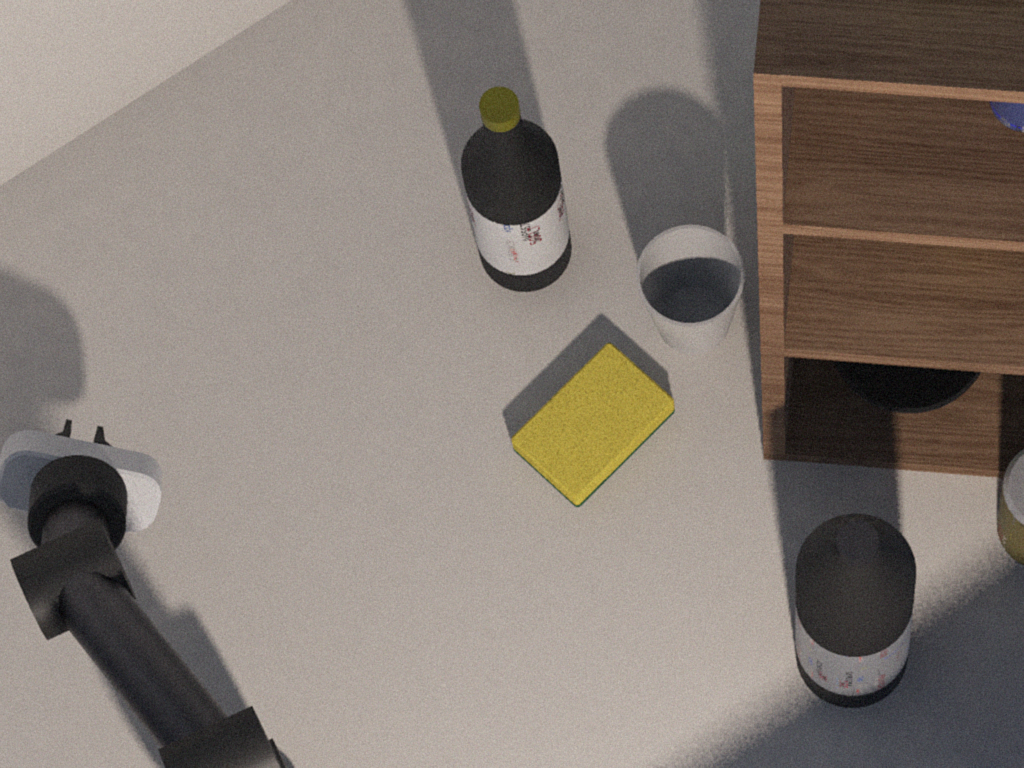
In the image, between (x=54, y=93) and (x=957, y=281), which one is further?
(x=54, y=93)

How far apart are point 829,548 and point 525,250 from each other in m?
0.424

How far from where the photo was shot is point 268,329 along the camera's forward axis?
3181 mm

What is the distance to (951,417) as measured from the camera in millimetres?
3099

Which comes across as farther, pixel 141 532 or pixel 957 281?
pixel 141 532

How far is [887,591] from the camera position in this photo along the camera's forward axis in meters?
2.809

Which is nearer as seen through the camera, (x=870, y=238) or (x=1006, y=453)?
(x=870, y=238)

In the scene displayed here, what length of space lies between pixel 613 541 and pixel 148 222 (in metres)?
0.475

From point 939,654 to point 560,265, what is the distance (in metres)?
0.439

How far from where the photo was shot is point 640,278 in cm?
306.9

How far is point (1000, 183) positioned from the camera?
8.601 feet

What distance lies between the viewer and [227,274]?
320.0 centimetres

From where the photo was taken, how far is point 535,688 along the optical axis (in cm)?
306.8

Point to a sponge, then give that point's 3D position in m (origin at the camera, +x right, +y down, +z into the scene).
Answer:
(593, 424), at (0.065, 0.032, 3.108)

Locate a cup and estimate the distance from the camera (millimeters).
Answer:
(691, 286), 3163 millimeters

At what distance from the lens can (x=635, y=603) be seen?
3.085m

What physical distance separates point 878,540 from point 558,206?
44.4cm

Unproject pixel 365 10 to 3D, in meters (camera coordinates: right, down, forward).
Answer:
(-0.123, -0.313, 3.268)

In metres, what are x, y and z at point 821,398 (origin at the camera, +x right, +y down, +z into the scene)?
(0.247, 0.012, 3.112)
